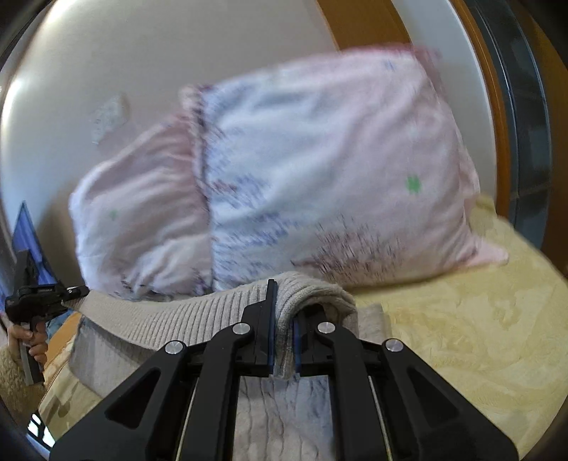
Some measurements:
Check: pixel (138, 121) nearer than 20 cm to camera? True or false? false
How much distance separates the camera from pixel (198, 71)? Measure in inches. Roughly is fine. Around 14 in.
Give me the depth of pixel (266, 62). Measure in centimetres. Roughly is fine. 34 cm or so.
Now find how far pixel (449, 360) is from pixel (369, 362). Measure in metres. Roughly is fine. Roughly 0.18 m.
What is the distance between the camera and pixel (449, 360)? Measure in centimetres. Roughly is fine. About 14 cm.
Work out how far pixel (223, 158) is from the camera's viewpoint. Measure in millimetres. About 323 mm from the camera.
